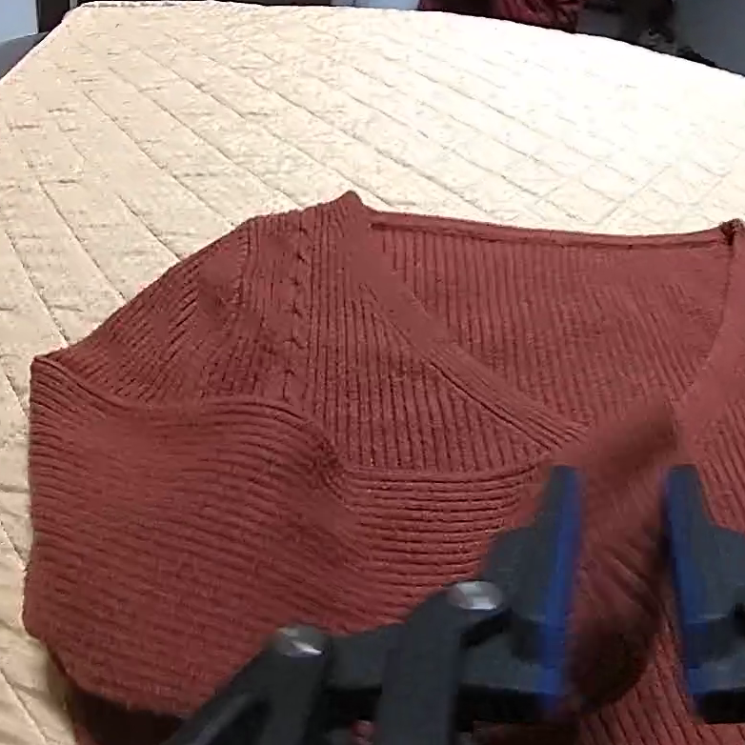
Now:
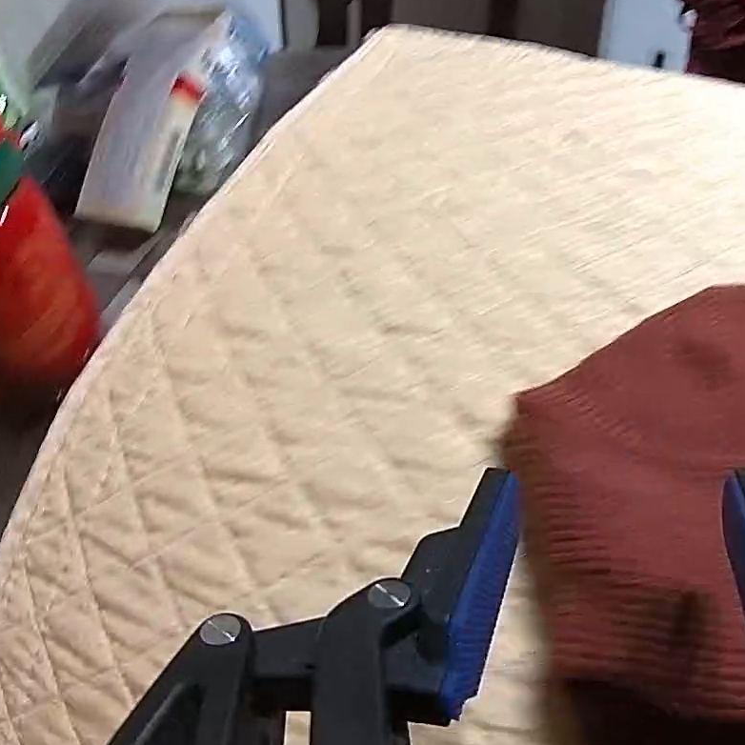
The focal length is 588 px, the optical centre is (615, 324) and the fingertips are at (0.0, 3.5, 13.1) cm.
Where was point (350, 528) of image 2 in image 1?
out of view
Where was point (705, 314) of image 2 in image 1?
[236, 249]
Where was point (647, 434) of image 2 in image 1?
[144, 387]
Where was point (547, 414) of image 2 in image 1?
[61, 373]
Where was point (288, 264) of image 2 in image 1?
out of view
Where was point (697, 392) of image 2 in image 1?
[208, 335]
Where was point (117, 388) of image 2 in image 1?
out of view
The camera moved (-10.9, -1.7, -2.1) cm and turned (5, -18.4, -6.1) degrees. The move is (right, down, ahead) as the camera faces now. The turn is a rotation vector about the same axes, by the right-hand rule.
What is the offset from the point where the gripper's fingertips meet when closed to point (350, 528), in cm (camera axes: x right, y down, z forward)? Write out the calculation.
In image 1: out of view, so can't triangulate
Estimated depth ~ 16.4 cm
Right of the camera ~ -8.4 cm
Down from the camera ~ 6.4 cm
Offset = (right, down, depth) - fingertips = (-8.4, 6.4, 16.4) - (0.0, 3.5, 13.1) = (-8.4, 2.9, 3.3) cm
Would closing now pinch that exact spot? no
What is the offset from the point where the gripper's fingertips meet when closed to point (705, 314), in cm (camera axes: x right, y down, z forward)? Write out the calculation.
In image 1: (236, 249)
Lens distortion: too large to triangulate
Estimated depth ~ 24.0 cm
Right of the camera = (x - centre x) * depth / focal length = (705 - 615) * 24.0 / 588 = 3.7 cm
Down from the camera = (y - centre y) * depth / focal length = (314 - 324) * 24.0 / 588 = -0.4 cm
Offset = (right, down, depth) - fingertips = (3.7, -0.4, 24.0) - (0.0, 3.5, 13.1) = (3.7, -3.9, 10.9) cm
Would closing now pinch that exact spot? no
